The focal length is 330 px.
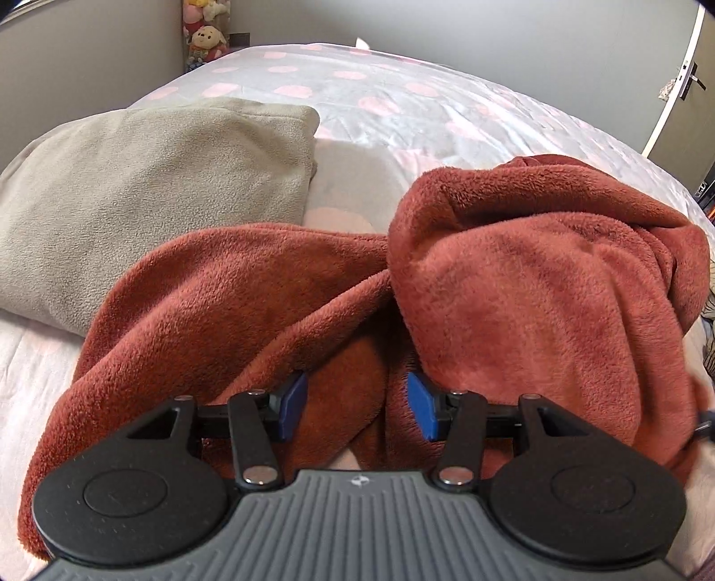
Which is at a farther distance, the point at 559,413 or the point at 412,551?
the point at 559,413

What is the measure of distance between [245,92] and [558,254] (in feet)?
1.90

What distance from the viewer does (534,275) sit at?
13.7cm

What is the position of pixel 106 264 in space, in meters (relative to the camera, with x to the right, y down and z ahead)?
(-0.167, -0.023, 0.173)

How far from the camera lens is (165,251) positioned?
0.469 ft

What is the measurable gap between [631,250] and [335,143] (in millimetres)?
349

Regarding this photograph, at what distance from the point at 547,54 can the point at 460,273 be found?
1.82 meters

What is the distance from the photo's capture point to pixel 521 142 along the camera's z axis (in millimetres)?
501

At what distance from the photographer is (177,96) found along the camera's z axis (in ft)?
1.61

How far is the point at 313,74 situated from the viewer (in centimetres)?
57.4

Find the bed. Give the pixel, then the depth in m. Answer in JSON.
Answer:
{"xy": [401, 94], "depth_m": 0.547}

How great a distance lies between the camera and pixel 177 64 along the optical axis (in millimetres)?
1291

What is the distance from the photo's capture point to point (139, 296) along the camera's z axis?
13.5cm

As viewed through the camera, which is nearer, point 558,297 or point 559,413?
point 559,413

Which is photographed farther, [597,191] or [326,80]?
[326,80]

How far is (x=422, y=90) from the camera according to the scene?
58.2 centimetres

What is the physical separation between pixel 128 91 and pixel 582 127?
73.32 inches

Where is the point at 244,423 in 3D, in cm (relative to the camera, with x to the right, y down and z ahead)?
(-3.1, 3.3, 8.1)
